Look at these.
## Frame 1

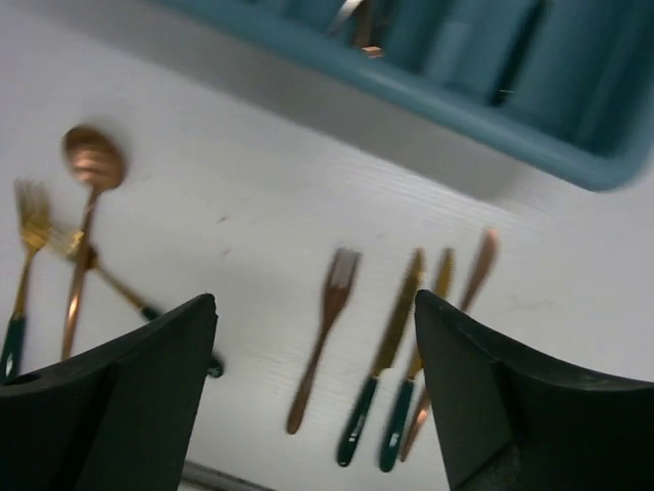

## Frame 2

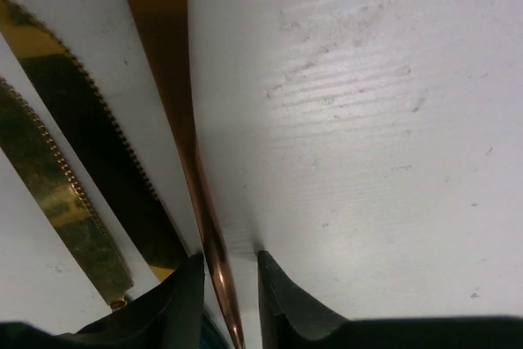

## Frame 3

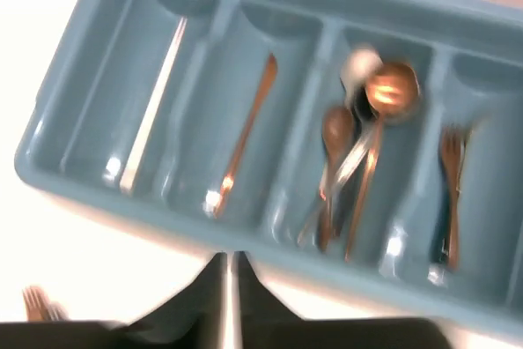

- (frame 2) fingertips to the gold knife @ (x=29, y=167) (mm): 82
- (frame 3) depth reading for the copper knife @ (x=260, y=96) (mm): 409
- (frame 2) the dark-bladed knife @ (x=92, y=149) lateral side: left
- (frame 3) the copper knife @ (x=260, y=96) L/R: right
